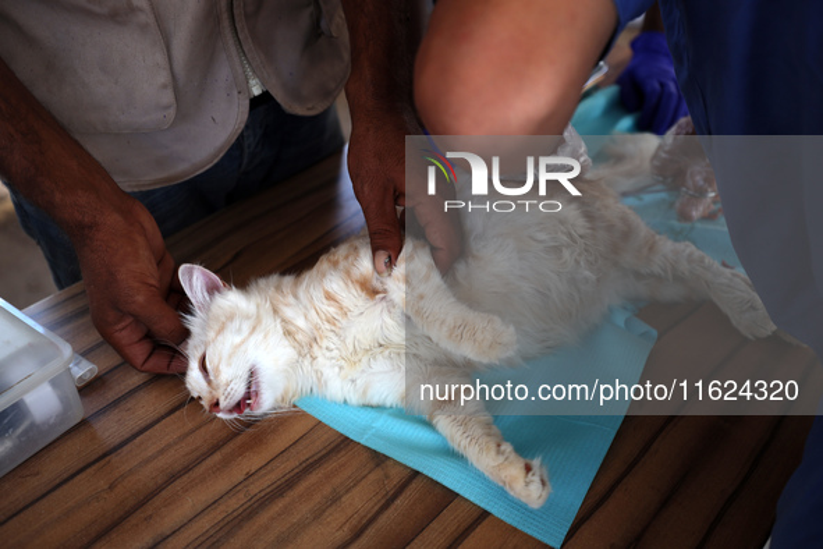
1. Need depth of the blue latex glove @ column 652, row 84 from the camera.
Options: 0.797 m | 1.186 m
0.797 m
